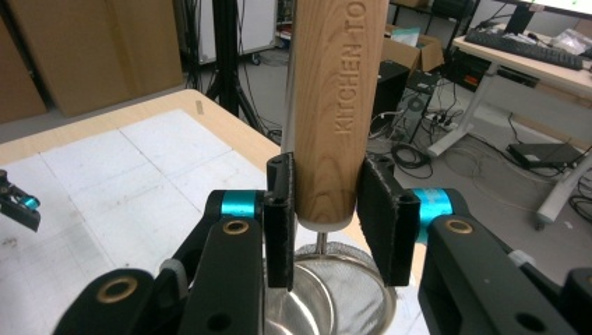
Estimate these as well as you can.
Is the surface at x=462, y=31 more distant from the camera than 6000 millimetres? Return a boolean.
False

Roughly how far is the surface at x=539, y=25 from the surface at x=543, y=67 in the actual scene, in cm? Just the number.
119.9

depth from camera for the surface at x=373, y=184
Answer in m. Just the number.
0.088

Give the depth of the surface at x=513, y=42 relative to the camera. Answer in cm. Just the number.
132.8

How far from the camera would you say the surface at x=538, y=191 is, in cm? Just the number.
160.7

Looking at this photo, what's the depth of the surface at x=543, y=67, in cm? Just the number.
117.4

